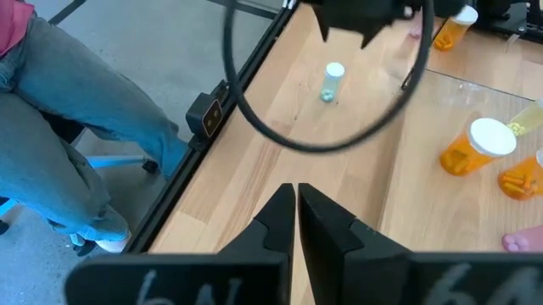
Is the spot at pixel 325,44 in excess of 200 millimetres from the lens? yes
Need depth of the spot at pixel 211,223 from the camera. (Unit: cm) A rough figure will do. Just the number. 35
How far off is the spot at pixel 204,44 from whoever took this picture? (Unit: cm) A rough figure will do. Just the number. 166
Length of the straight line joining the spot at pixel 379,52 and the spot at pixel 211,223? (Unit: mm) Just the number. 415
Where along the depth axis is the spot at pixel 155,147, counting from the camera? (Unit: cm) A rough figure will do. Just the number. 101
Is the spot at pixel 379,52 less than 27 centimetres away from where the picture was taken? no
